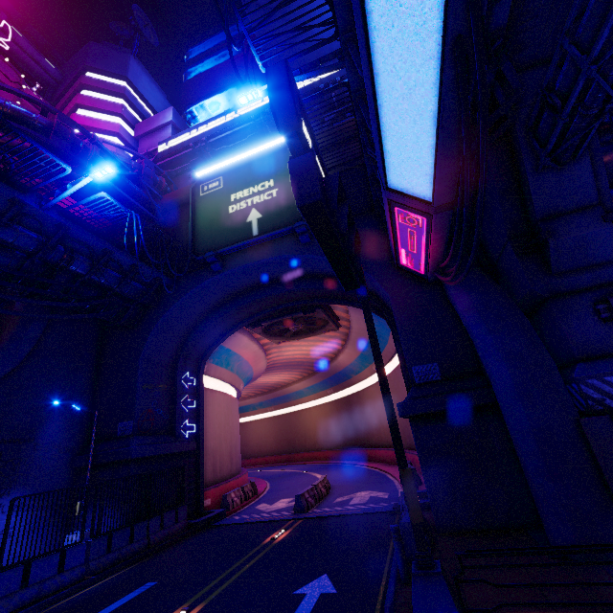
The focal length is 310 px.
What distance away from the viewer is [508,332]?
8844mm

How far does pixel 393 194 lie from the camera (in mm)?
8672

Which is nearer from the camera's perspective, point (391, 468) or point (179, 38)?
point (391, 468)

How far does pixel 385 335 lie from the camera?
75.2 feet

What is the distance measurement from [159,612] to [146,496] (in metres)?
6.52

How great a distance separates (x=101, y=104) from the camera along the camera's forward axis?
26.4m

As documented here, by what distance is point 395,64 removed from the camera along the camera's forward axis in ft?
17.7

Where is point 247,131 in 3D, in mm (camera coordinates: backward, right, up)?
(-22688, -4360, 12939)

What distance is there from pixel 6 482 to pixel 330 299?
1684 centimetres

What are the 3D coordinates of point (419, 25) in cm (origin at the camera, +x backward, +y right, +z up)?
(-465, 171, 426)

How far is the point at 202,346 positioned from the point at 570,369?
1845cm

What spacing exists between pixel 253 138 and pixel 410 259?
55.4 ft

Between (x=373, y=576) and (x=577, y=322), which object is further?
(x=577, y=322)

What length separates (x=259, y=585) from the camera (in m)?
8.27

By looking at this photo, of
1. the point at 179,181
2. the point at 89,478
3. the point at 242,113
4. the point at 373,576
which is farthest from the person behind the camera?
the point at 179,181

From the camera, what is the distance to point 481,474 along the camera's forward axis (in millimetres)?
9648

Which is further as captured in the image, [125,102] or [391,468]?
[125,102]

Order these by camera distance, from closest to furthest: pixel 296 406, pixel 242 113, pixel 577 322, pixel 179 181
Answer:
pixel 577 322
pixel 242 113
pixel 179 181
pixel 296 406

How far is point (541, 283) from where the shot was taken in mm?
9289

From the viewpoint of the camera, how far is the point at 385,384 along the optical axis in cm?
682

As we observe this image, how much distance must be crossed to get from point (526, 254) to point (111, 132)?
3114cm

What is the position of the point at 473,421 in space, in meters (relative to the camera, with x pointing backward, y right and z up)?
(-10.18, 5.55, -3.83)

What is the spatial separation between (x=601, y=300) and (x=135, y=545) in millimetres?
18135
